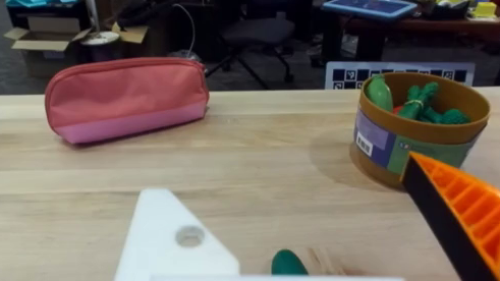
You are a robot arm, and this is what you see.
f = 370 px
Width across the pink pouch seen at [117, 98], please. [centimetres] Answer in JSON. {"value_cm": 10.7}
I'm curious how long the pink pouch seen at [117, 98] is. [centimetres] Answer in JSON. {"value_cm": 22.8}
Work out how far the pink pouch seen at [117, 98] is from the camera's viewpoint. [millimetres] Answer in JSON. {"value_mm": 537}
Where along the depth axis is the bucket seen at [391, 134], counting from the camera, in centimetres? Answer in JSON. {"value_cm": 40.5}
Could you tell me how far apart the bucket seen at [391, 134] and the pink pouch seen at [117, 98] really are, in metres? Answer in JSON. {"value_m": 0.370}
